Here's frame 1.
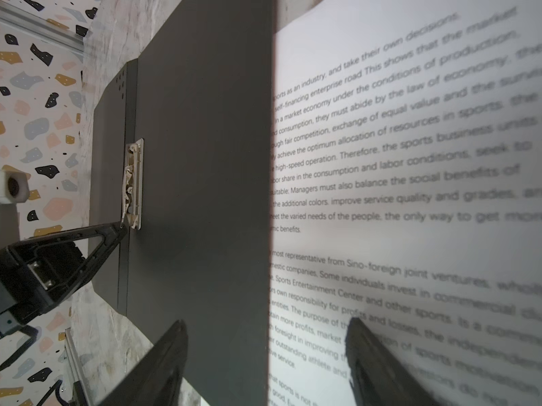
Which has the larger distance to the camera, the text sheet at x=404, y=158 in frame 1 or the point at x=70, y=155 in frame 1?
point at x=70, y=155 in frame 1

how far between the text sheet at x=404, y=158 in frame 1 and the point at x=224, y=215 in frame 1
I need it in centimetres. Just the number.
11.1

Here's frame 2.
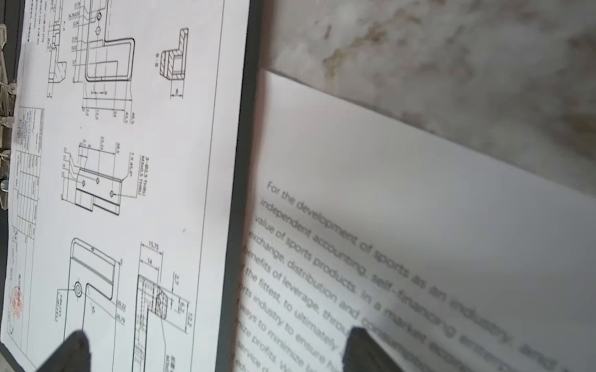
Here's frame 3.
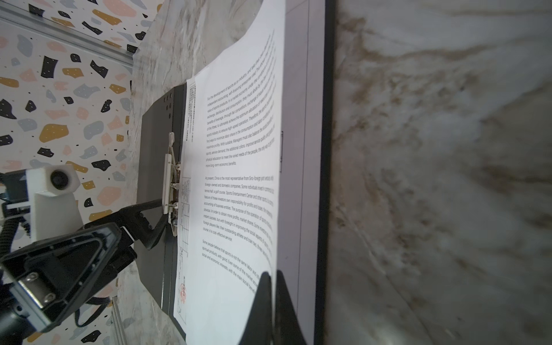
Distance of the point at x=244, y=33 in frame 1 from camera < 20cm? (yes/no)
yes

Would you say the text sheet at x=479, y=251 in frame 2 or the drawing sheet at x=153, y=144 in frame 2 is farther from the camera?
drawing sheet

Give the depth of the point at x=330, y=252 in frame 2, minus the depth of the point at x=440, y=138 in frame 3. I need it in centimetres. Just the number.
4.1

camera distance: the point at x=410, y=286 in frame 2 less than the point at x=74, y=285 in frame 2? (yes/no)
yes

